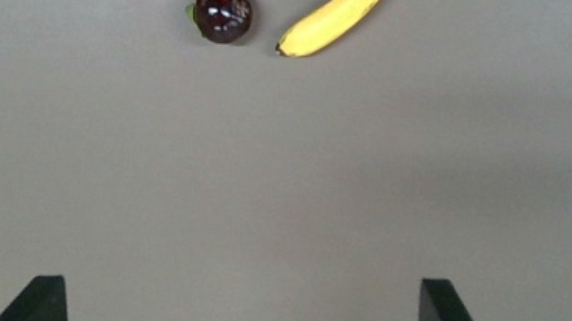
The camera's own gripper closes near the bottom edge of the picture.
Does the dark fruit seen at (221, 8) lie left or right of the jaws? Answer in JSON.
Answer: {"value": "left"}
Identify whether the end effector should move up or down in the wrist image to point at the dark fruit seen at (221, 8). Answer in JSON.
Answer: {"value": "up"}
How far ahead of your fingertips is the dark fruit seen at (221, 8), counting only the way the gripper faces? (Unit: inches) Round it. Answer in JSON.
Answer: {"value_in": 17}
